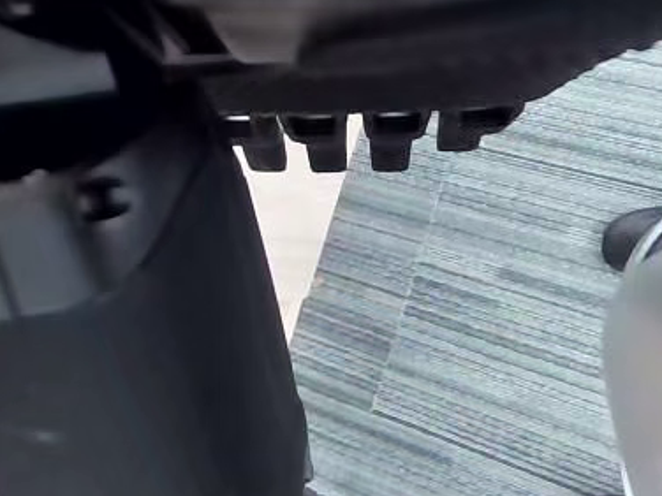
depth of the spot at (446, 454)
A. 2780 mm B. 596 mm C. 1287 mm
B
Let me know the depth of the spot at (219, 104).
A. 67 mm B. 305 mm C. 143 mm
A
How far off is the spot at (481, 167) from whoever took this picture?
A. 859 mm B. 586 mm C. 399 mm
B
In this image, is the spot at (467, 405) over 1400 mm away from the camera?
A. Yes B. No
B
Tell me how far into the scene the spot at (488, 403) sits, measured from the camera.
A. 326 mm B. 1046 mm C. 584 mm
C
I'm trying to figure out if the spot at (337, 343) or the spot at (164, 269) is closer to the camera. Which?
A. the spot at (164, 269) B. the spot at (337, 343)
A
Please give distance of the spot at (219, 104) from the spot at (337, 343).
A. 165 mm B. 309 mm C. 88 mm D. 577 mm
D
